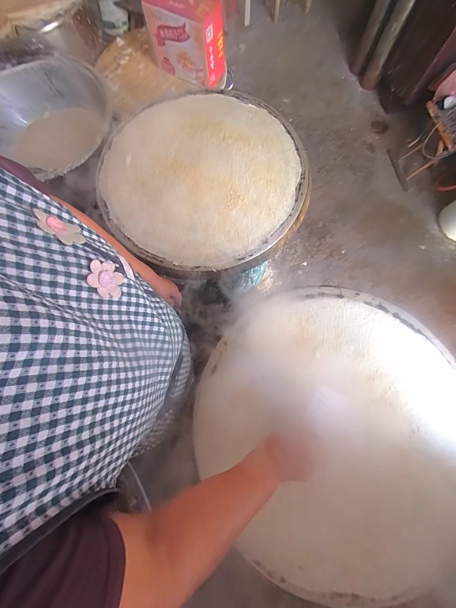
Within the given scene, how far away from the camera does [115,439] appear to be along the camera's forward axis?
0.696 ft

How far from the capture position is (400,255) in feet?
4.559

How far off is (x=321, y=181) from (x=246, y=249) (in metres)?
1.246

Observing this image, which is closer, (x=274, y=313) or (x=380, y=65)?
(x=274, y=313)

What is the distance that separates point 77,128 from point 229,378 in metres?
1.254

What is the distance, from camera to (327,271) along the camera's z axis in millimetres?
1363

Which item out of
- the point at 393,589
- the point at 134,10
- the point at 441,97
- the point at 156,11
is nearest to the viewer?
the point at 393,589

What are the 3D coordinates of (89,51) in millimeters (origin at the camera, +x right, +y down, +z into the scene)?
(-579, -1062, 930)

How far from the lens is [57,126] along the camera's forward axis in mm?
976

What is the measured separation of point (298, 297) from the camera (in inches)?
21.90

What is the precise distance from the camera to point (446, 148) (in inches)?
48.45

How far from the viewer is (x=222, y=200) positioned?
2.077 feet

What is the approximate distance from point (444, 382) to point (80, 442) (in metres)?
0.697

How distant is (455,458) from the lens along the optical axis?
1.501ft

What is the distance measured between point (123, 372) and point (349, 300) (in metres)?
0.534

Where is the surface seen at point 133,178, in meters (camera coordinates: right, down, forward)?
(-0.288, -0.379, 0.671)

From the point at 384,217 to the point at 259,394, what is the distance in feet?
5.087

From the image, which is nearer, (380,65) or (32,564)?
(32,564)

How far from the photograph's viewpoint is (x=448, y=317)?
1282 millimetres

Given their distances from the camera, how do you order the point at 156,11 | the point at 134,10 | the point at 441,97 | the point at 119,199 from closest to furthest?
the point at 119,199
the point at 156,11
the point at 441,97
the point at 134,10

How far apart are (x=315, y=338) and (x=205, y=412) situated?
1.018 feet

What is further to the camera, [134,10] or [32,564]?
[134,10]

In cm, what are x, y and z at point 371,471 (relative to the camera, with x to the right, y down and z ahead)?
(30.9, 35.9, 47.6)
